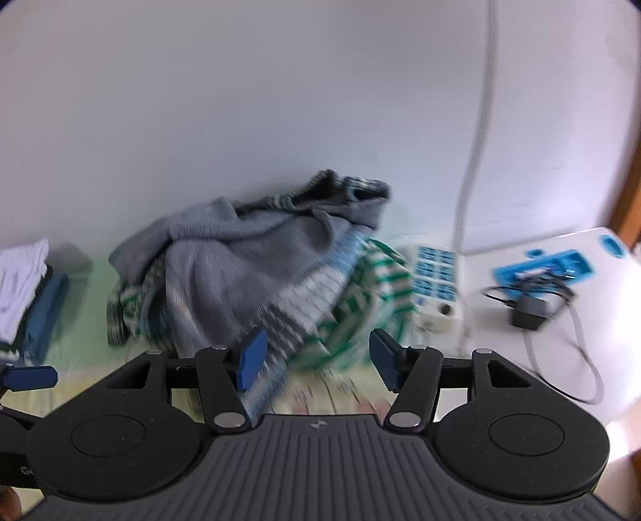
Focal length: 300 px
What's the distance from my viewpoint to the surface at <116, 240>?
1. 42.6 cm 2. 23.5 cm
1. 42.6 cm
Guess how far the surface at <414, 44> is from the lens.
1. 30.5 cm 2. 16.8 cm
1. 30.5 cm
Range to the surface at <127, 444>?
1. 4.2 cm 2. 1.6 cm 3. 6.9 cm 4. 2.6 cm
1. 4.2 cm
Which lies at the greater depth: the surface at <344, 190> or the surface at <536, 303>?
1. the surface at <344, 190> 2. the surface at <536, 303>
2. the surface at <536, 303>
